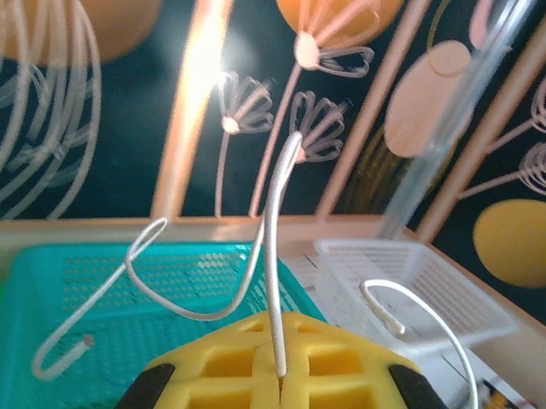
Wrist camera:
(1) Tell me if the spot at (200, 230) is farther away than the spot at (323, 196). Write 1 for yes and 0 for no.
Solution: 0
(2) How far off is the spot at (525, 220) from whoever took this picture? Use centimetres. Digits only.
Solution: 67.1
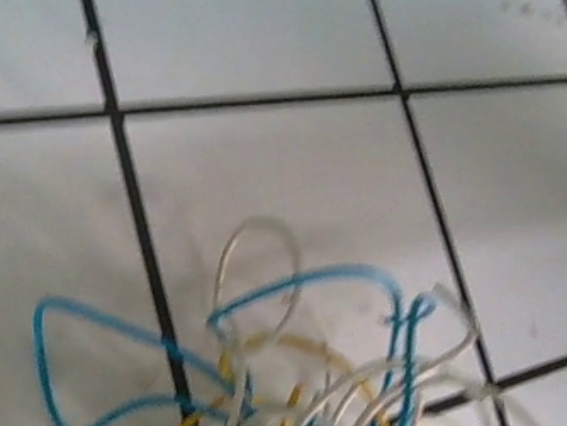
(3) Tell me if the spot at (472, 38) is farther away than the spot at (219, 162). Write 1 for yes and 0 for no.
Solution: 1
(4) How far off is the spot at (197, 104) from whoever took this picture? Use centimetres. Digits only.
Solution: 19.2
